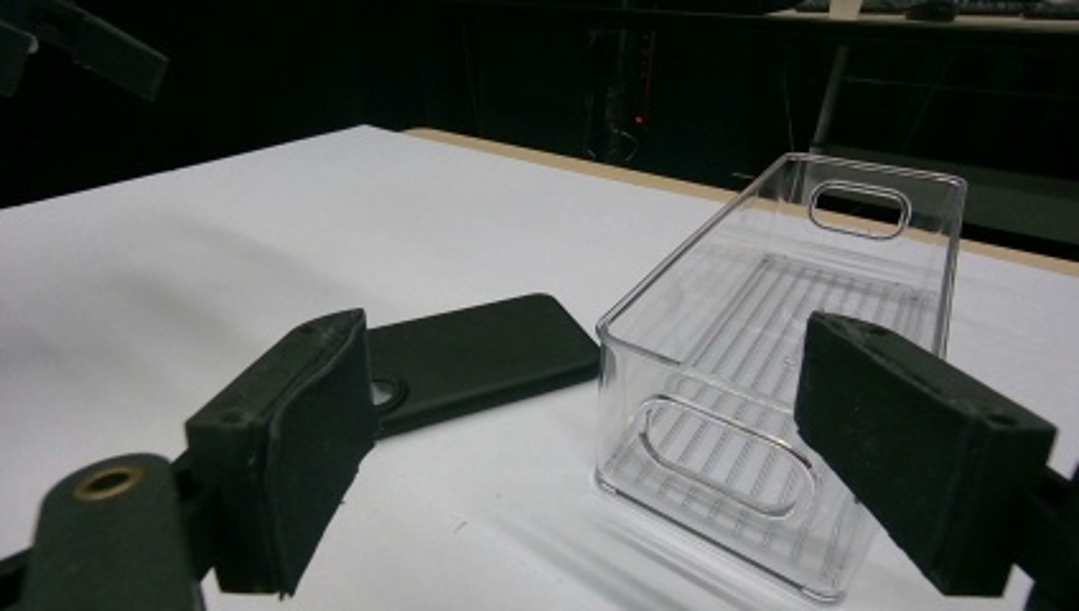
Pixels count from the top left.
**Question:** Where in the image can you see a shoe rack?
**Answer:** not in the image

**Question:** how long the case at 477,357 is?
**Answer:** 10.5 cm

